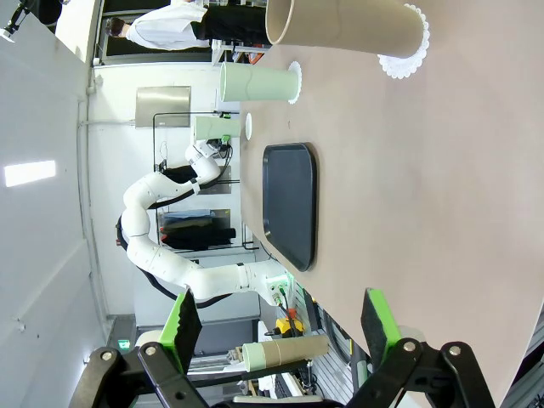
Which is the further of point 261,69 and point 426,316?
point 261,69

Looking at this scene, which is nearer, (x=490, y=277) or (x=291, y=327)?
(x=490, y=277)

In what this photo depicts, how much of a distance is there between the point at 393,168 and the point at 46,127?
11.133ft

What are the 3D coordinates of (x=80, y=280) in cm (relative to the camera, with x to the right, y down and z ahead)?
(-251.8, 87.0, 342.3)

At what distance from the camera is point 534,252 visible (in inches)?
7.10

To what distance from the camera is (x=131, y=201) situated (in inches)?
42.14

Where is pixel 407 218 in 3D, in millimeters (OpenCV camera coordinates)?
(158, 6, 338)

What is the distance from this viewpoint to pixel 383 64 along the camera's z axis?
0.347 meters

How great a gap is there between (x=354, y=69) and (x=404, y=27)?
0.523ft

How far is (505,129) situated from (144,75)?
4.680 metres

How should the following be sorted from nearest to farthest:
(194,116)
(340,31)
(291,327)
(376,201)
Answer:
1. (340,31)
2. (376,201)
3. (291,327)
4. (194,116)

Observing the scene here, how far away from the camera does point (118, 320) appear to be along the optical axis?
4544 mm

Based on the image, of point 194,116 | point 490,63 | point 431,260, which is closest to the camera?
point 490,63

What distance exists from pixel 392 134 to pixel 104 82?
15.315 ft

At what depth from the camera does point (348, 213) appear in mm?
465

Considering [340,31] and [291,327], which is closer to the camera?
[340,31]

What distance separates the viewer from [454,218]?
26.9cm

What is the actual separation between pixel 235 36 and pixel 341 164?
2.274 meters

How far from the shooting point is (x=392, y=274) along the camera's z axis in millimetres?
368

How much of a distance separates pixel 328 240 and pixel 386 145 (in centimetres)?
22.3

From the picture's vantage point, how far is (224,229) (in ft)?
14.747

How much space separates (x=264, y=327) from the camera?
4.632 ft

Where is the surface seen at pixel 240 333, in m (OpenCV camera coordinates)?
(-0.583, 2.197, 5.336)
